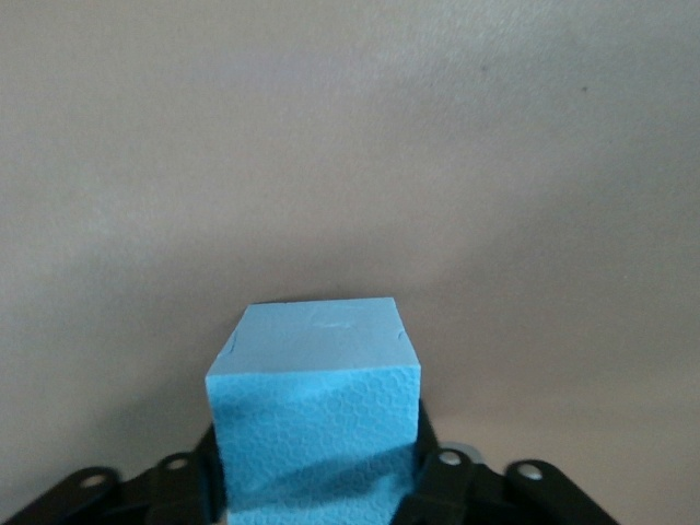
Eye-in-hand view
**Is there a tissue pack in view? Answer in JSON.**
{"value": false}

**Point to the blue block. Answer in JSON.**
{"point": [313, 421]}

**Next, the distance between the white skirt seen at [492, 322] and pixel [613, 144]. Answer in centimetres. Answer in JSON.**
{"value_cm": null}

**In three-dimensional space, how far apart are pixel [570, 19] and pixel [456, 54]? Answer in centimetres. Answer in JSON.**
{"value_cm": 4.3}

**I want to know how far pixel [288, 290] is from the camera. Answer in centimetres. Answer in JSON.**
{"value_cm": 17.0}

